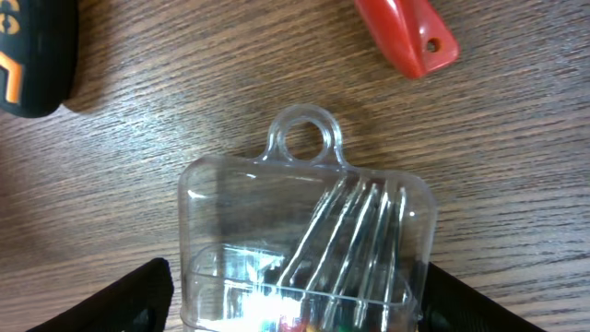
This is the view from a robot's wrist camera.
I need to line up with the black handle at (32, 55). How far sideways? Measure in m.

My estimate is 0.077 meters to the left.

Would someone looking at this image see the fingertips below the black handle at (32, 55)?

Yes.

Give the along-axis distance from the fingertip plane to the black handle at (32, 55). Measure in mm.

21 millimeters from the fingertips.

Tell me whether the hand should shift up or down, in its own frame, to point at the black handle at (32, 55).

Move the gripper up.

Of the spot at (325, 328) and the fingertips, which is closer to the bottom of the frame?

The spot at (325, 328) is closer to the bottom edge than the fingertips.

